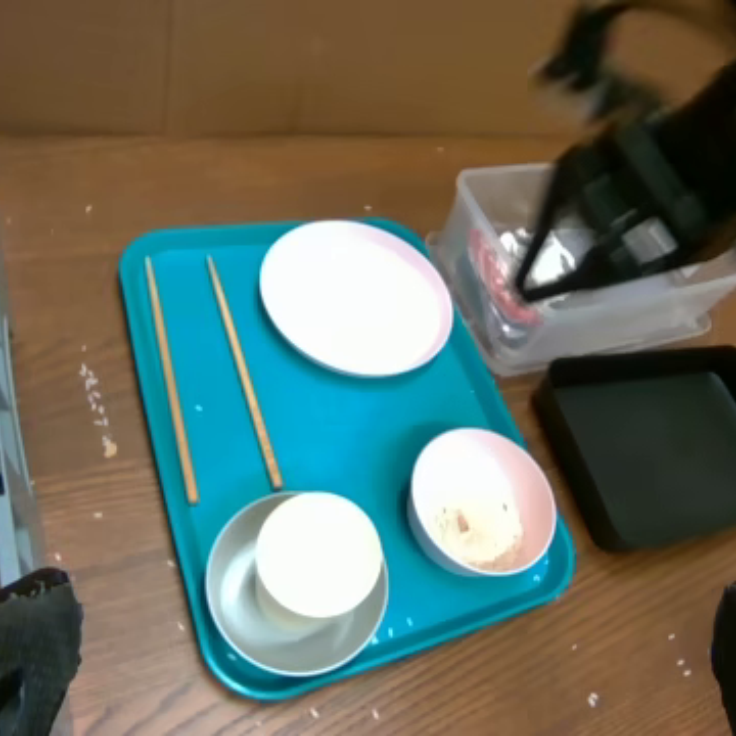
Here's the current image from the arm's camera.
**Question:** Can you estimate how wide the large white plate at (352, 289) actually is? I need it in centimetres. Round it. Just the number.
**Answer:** 18

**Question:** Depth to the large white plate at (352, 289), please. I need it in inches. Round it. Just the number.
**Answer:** 25

